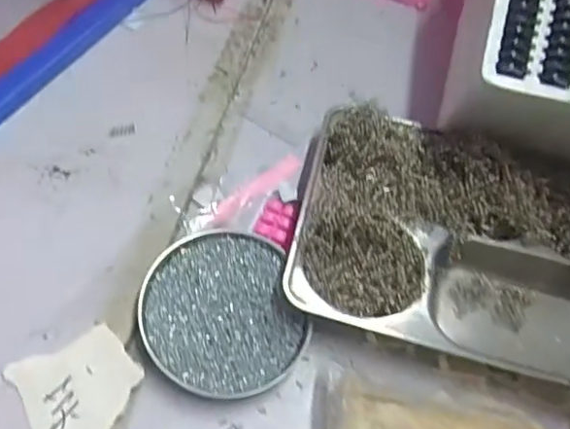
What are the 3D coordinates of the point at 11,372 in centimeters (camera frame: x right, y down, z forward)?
(-21.0, 12.1, 40.9)

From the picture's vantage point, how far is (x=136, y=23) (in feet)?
2.003

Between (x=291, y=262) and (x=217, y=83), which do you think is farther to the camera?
(x=217, y=83)

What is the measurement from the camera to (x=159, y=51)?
592mm

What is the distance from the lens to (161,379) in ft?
1.377

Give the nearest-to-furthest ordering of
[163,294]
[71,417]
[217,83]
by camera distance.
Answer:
[71,417]
[163,294]
[217,83]

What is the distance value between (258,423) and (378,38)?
0.447 meters

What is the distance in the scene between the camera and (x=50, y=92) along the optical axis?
0.548 metres

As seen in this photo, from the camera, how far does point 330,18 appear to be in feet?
2.156

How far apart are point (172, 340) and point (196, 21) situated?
37.6 cm

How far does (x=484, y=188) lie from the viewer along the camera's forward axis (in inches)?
19.31

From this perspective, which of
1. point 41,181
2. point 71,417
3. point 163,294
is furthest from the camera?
point 41,181

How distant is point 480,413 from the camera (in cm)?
42.3

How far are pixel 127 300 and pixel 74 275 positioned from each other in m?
0.054

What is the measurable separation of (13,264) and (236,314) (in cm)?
19.9

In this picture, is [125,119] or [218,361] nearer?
[218,361]

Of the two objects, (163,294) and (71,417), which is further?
(163,294)

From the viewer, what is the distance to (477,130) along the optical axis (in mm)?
515

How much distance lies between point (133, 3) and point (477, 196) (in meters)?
0.429

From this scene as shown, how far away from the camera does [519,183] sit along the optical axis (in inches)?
19.19

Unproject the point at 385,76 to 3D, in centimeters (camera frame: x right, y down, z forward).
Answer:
(11.0, -15.4, 62.3)

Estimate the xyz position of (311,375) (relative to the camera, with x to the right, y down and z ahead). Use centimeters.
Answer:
(1.9, 12.5, 44.3)

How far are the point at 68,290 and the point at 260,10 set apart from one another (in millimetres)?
397
